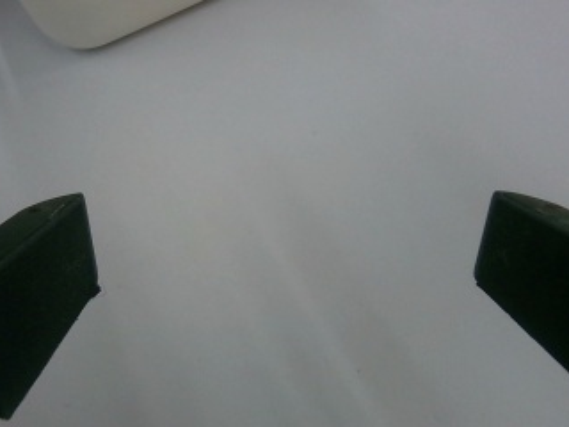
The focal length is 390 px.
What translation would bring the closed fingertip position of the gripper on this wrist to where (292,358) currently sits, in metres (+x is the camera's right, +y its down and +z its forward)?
(0.003, 0.067, 0.083)

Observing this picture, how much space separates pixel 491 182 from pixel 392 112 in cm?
7.3

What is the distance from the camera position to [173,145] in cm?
23.9

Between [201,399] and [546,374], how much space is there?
0.170 meters

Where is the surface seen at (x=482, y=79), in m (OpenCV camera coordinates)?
(0.132, -0.090, 0.267)

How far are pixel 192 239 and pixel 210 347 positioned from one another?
0.060 m

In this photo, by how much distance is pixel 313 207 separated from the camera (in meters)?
0.227

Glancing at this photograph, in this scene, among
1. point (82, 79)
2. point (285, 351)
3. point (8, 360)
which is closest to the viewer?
point (8, 360)

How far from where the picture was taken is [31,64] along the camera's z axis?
0.260 m

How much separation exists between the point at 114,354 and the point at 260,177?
0.126m

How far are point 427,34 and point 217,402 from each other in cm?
27.4

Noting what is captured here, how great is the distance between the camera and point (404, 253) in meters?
0.219

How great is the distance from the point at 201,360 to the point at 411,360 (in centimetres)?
10.5

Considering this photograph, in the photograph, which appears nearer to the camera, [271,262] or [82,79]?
[271,262]

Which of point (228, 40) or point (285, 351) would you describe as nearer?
point (285, 351)

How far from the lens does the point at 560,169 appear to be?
0.798ft

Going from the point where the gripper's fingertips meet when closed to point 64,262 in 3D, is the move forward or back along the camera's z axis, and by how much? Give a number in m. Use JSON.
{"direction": "back", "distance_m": 0.037}

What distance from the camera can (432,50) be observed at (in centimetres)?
27.5

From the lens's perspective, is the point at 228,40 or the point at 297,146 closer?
the point at 297,146

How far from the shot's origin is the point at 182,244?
21.5cm

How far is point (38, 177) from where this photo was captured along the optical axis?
22.7 centimetres

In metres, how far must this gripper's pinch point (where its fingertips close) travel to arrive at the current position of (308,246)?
0.107

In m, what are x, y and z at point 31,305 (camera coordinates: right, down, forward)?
(-0.045, 0.016, 0.065)

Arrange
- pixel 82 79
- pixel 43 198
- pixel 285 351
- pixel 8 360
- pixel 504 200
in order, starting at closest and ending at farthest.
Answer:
pixel 8 360
pixel 504 200
pixel 285 351
pixel 43 198
pixel 82 79

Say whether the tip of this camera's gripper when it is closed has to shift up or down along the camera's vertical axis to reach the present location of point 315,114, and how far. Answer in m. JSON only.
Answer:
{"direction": "up", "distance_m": 0.070}

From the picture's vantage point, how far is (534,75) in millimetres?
270

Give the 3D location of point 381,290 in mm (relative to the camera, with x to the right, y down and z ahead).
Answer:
(51, 41, 211)
